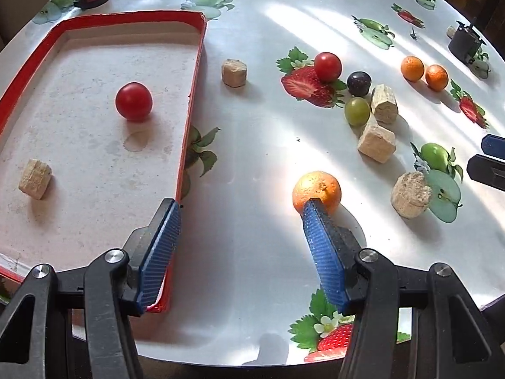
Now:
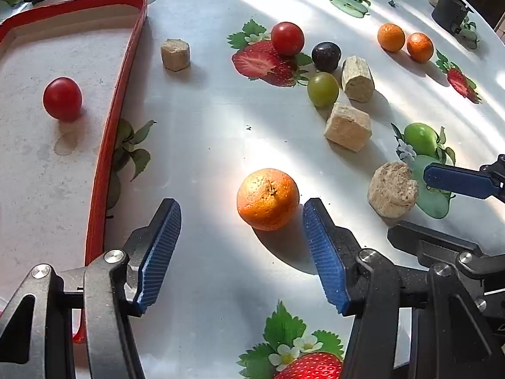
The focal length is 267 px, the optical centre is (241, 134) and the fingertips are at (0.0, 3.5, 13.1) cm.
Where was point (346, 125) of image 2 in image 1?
[376, 141]
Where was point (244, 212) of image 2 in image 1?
[300, 204]
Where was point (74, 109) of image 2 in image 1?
[145, 112]
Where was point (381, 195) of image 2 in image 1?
[402, 197]
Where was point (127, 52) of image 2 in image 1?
[196, 67]
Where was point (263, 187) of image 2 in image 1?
[316, 184]
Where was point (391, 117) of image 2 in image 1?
[411, 137]
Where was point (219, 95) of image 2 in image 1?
[272, 110]
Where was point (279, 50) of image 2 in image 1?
[320, 76]
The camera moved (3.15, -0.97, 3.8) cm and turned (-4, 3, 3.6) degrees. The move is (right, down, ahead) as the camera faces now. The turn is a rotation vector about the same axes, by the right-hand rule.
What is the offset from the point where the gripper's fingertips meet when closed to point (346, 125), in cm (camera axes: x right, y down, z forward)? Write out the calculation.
In image 1: (376, 141)
Lens distortion: too large to triangulate
Depth ≈ 17.1 cm
Right of the camera ≈ 7.2 cm
Down from the camera ≈ -0.6 cm
From the fingertips = (right, down, depth) - fingertips = (7.2, -0.6, 17.1) - (0.0, 3.5, 13.1) = (7.2, -4.1, 4.0) cm
If I closed now, would that point be between the fingertips? no
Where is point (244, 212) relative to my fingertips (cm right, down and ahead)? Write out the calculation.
In image 1: (300, 204)
Lens distortion: too large to triangulate
Depth ≈ 13.8 cm
Right of the camera = (x - centre x) * depth / focal length = (244 - 241) * 13.8 / 267 = 0.2 cm
Down from the camera = (y - centre y) * depth / focal length = (212 - 134) * 13.8 / 267 = 4.0 cm
From the fingertips = (right, down, depth) - fingertips = (0.2, 4.0, 13.8) - (0.0, 3.5, 13.1) = (0.2, 0.5, 0.7) cm
If I closed now, would that point be between the fingertips? maybe
